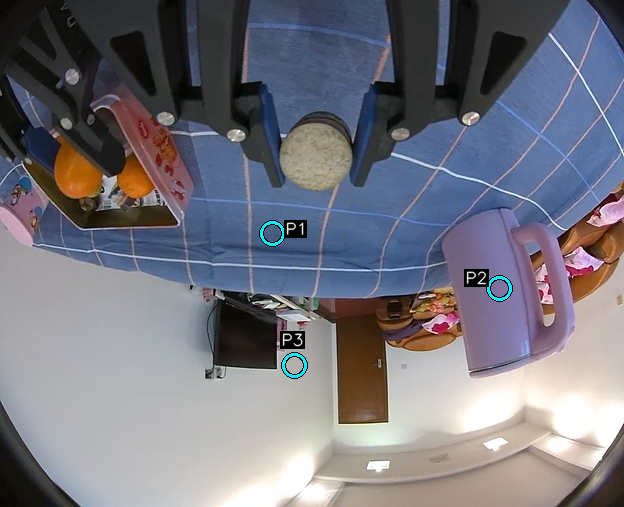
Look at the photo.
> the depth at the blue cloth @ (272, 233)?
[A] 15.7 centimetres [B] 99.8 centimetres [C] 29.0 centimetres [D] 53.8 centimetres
C
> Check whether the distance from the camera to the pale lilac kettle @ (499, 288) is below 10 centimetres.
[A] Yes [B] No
B
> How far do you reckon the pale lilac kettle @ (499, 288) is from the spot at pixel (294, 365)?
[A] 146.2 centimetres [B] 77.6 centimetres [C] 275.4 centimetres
C
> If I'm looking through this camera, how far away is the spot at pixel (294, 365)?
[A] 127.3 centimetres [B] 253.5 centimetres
B
